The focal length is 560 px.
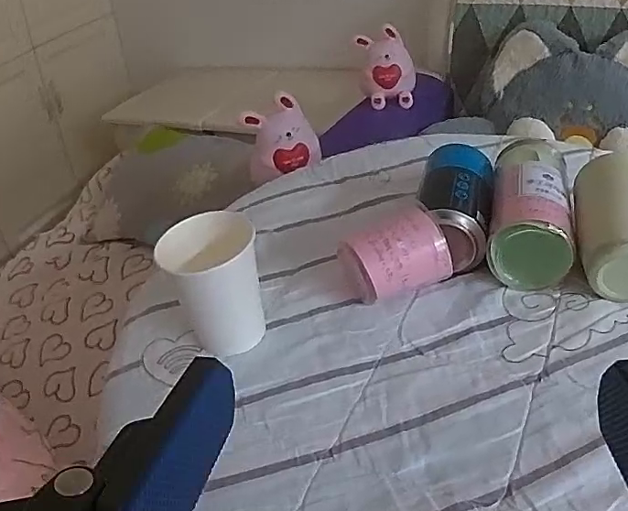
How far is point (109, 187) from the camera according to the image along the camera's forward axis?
1.484 m

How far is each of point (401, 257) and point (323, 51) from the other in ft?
4.468

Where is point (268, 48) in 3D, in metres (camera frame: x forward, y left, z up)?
(1.728, 0.160, 0.656)

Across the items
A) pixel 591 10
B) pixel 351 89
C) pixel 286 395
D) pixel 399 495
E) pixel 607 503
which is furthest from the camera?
pixel 351 89

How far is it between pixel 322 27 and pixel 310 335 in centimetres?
136.9

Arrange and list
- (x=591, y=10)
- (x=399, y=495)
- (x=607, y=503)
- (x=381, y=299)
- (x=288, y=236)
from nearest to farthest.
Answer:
(x=607, y=503) < (x=399, y=495) < (x=381, y=299) < (x=288, y=236) < (x=591, y=10)

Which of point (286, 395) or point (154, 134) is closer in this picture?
point (286, 395)

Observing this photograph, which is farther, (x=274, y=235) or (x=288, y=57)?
(x=288, y=57)

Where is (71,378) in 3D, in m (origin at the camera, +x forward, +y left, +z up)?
(1.056, 0.496, -0.249)

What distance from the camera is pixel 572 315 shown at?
0.378 m

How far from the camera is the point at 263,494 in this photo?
0.317 m

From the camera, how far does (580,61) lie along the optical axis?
36.58 inches

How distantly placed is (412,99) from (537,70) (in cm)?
26.0

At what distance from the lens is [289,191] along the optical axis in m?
0.597

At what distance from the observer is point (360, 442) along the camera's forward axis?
1.101 ft

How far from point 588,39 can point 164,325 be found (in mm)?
992

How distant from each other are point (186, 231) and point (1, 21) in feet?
5.712

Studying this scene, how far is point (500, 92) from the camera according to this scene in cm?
104.6

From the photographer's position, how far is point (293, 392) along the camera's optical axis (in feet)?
1.235

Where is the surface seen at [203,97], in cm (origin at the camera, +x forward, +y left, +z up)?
(169.1, 35.3, 48.0)

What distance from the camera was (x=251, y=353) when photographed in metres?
0.416

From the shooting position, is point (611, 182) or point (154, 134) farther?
point (154, 134)

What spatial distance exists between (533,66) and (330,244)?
2.366 feet
